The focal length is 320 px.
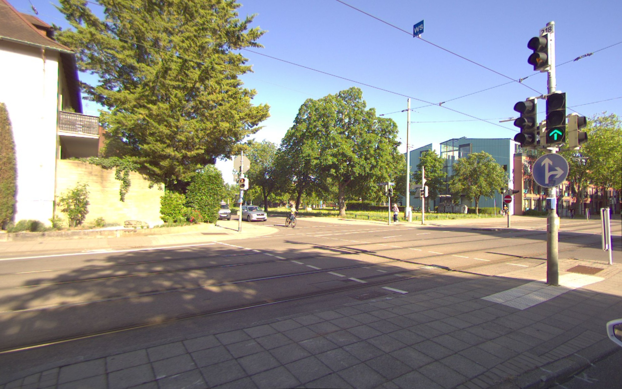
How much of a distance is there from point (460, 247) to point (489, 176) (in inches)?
1629

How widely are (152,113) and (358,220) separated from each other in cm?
1773

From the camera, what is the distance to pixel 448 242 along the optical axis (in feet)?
39.4

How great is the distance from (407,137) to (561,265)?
83.3ft

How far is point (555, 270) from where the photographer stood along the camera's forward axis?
690 cm

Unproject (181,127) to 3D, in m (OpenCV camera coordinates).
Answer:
(-6.17, -3.11, 14.93)

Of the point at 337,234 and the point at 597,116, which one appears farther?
the point at 597,116

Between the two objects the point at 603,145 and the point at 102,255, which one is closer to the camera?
the point at 102,255

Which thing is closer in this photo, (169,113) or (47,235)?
(47,235)

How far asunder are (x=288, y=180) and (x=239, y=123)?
23941 millimetres

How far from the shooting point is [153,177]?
54.4 ft

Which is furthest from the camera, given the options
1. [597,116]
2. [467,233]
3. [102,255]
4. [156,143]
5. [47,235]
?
[597,116]

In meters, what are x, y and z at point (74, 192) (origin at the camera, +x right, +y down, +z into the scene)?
(-10.35, -0.19, 13.85)

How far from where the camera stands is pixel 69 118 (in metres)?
14.9

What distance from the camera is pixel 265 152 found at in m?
49.2

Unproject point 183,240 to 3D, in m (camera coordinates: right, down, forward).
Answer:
(-5.30, 1.70, 13.03)

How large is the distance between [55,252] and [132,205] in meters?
7.38

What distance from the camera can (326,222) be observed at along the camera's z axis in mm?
26002

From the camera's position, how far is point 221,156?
65.1ft

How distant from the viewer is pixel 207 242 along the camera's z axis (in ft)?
38.7

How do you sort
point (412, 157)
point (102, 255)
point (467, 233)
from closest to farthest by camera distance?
1. point (102, 255)
2. point (467, 233)
3. point (412, 157)

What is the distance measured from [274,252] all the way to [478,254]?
5.90m

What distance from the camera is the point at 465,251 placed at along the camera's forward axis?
969 centimetres
